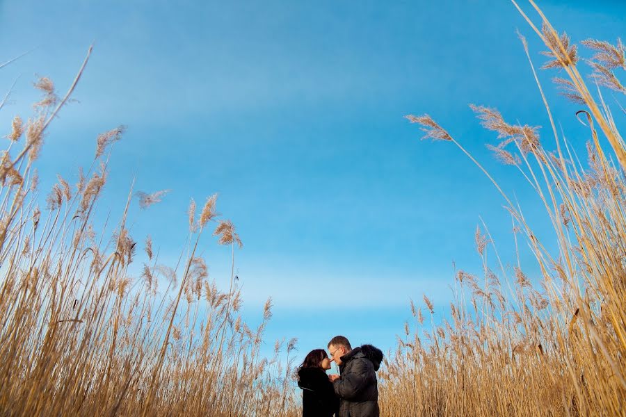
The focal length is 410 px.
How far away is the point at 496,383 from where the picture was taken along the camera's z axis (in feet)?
13.6

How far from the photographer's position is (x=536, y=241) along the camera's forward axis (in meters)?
2.34

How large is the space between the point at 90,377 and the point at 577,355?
2.81 meters

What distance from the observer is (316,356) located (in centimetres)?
416

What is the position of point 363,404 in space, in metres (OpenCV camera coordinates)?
(0.48, 1.86, 3.86)

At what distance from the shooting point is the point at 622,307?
1.83 m

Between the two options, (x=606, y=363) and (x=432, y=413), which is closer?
(x=606, y=363)

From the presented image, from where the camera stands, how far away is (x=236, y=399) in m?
4.78

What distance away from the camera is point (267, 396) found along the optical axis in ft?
19.6

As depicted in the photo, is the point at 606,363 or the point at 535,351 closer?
the point at 606,363

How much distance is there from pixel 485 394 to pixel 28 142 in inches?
183

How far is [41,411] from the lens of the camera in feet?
6.63

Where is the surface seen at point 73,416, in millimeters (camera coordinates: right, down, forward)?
(-1242, 1079, 2113)

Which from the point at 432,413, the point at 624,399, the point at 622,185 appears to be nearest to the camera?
the point at 624,399

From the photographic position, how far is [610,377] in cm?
196

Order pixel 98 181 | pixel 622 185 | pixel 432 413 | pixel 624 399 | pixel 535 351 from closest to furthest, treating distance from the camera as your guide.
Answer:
pixel 624 399, pixel 622 185, pixel 98 181, pixel 535 351, pixel 432 413

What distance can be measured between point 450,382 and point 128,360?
3977 millimetres

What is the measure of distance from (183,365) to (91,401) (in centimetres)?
173

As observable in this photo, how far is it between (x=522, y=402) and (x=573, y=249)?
2.06 meters

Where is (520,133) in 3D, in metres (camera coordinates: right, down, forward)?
(1.25, -0.45, 2.45)

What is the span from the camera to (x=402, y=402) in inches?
237

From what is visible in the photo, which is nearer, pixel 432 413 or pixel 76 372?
pixel 76 372

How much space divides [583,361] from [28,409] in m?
2.71
